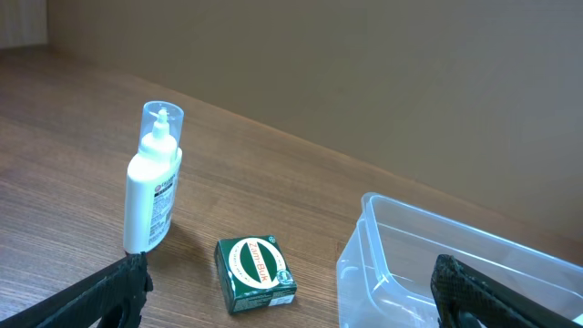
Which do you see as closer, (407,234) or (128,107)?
(407,234)

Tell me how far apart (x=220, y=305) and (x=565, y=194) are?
2.446 ft

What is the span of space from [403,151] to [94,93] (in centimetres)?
58.7

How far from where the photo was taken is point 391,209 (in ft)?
0.98

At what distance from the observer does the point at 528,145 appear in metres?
0.58

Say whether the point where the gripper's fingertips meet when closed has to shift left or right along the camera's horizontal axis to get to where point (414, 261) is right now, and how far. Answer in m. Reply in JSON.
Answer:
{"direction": "right", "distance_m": 0.145}

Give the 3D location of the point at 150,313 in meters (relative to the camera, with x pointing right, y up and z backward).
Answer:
(-0.112, -0.118, -0.231)

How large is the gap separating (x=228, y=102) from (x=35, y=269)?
442mm

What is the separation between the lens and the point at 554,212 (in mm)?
648

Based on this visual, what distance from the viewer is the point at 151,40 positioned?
0.57 m

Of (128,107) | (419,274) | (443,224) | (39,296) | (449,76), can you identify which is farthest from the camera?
(449,76)

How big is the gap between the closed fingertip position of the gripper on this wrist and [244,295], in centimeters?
17.4

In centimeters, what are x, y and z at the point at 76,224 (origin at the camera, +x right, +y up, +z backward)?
(-20.3, -5.6, -27.5)

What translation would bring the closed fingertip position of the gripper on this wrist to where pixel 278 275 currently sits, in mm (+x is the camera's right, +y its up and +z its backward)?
(-12, -68, -177)

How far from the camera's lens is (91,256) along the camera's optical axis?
25.4 centimetres

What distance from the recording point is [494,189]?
0.64 meters

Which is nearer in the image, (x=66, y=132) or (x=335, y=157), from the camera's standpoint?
(x=66, y=132)

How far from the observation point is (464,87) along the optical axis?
21.49 inches

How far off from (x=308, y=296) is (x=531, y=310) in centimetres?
26.0

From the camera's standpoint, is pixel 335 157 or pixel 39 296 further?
pixel 335 157

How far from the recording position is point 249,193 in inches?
16.06

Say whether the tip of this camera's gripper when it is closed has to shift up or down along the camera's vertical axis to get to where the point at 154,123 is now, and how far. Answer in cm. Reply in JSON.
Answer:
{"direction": "up", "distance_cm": 6.5}

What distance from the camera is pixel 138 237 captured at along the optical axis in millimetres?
255

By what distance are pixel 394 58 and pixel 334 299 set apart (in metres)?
0.43

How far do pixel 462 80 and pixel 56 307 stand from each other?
2.066 feet

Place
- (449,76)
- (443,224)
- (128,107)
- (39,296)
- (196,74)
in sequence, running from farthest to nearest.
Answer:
1. (196,74)
2. (449,76)
3. (128,107)
4. (443,224)
5. (39,296)

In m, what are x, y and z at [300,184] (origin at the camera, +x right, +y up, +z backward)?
(0.013, -0.031, -0.475)
